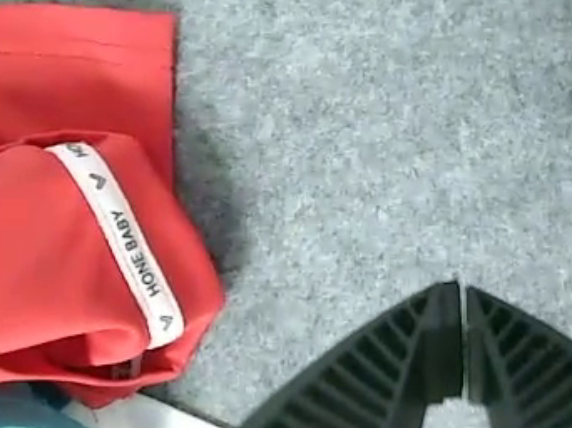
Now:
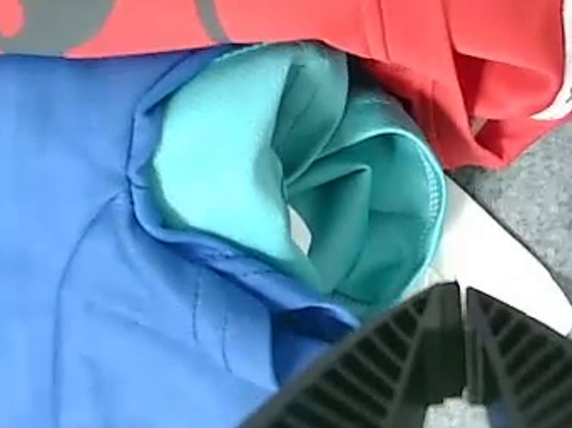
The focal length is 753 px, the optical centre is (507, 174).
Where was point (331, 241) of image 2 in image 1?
out of view
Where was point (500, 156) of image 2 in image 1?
[170, 369]
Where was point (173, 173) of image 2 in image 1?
out of view
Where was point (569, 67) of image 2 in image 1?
[145, 303]
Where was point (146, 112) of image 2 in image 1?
out of view
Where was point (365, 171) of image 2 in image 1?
out of view
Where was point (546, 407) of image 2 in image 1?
on the gripper
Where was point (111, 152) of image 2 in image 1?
out of view
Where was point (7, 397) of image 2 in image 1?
out of view
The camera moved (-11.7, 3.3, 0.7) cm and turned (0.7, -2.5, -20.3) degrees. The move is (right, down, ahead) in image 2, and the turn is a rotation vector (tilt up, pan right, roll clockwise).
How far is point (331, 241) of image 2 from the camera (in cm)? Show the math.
In image 1: out of view, so can't triangulate
Depth by eye ~ 22.7 cm
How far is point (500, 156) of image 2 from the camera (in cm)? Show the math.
In image 1: (170, 369)
Lens distortion: small
Without the rotation = (170, 369) rotated by (-0.7, 2.5, 20.3) degrees = (160, 253)
Shift in x = 160 - 500 = -340 px
Pixels from centre = 160 - 507 = -347 px
Depth = (focal length * move right - pixels from centre * move ahead) / shift = (753 * (-11.7) - (-347) * 0.7) / (-340) = (-8810.1 - (-242.9)) / (-340) = -8567.2 / (-340) = 25.2 cm
